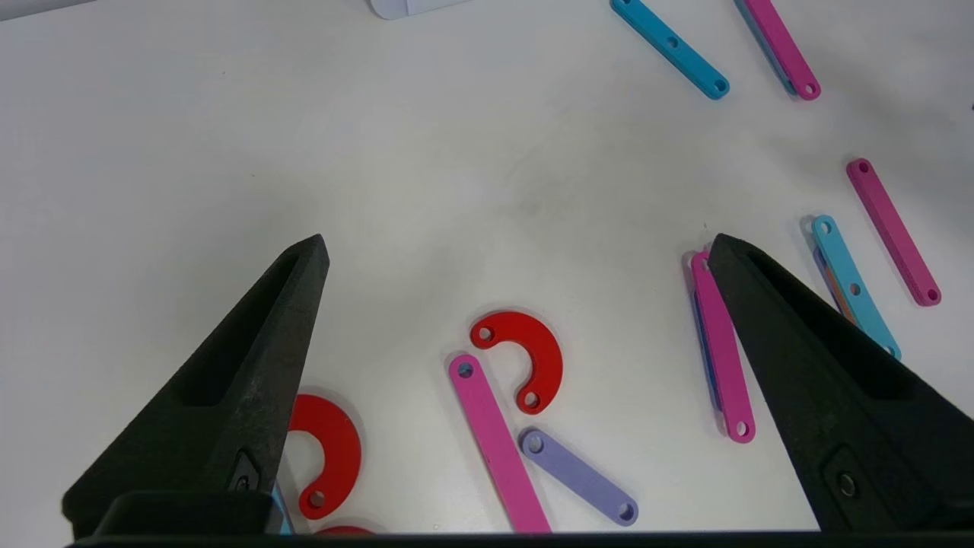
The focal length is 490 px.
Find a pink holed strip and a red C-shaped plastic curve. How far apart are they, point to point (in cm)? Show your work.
Pink holed strip: pixel (864, 177), depth ~ 38.8 cm
Red C-shaped plastic curve: pixel (319, 419), depth ~ 28.1 cm
Gap in the image plane ~ 42.9 cm
Depth gap = 38.8 - 28.1 = 10.7 cm
Total distance = sqrt(gap in the image plane**2 + depth gap**2) = sqrt(42.9**2 + 10.7**2) = 44.2 cm
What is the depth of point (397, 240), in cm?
31.9
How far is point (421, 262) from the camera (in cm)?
31.9
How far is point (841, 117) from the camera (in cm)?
40.7
